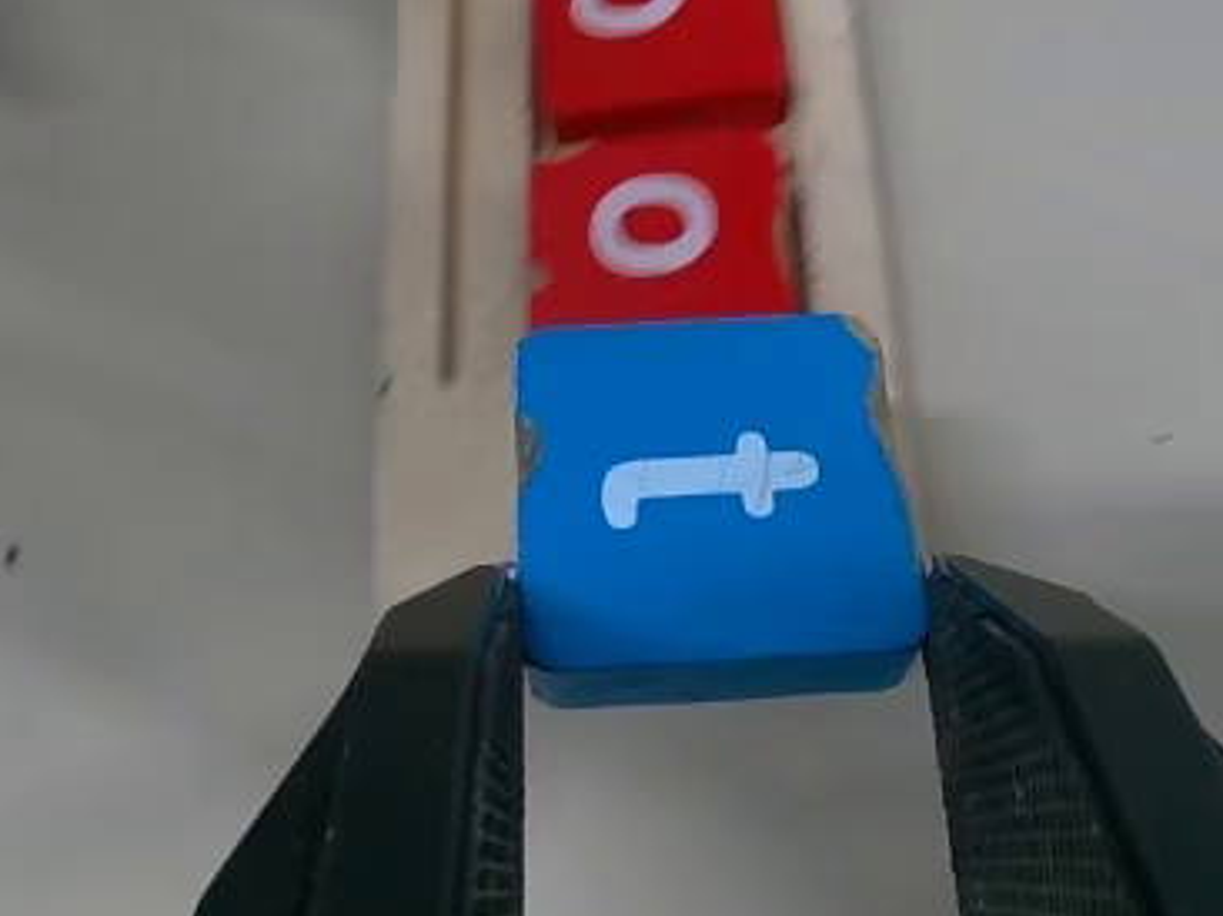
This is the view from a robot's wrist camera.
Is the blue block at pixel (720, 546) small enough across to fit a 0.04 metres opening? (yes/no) Yes.
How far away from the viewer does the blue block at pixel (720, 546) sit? 0.098 metres.
